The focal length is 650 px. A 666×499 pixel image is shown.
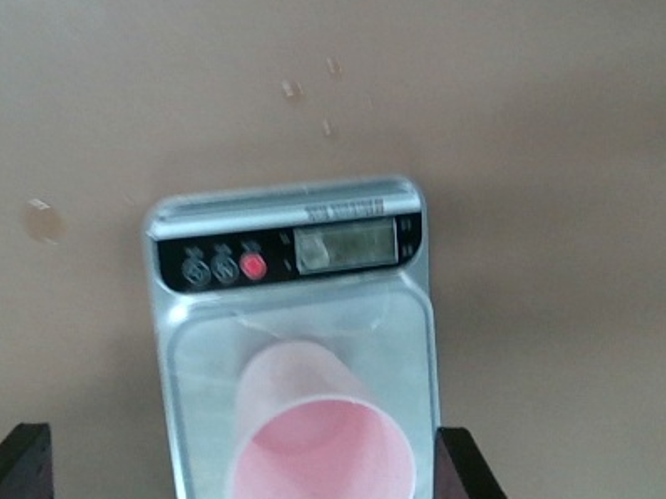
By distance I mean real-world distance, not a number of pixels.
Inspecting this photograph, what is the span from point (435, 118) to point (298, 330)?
14.0 cm

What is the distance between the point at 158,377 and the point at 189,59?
0.177 metres

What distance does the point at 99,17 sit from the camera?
0.306 m

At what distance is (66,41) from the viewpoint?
30.6 cm

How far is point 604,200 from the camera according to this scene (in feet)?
1.323

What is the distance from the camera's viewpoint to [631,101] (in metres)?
0.390

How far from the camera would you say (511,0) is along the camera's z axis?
35.5cm

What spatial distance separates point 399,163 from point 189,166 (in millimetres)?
116

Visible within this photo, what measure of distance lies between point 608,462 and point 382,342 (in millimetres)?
209

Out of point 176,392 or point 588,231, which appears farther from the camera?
point 588,231

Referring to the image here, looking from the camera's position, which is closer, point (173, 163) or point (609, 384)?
point (173, 163)

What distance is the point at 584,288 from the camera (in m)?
0.417

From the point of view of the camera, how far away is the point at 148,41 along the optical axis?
0.315m

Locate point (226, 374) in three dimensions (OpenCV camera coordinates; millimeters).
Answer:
(-56, 64, 340)

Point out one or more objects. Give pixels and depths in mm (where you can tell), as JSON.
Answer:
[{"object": "cup", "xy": [317, 471]}, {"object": "scale", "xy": [297, 226], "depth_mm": 341}]

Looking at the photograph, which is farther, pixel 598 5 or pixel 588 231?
pixel 588 231

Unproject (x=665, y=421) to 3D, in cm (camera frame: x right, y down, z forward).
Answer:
(22.2, 11.4, 46.0)

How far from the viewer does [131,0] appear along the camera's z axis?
12.13 inches
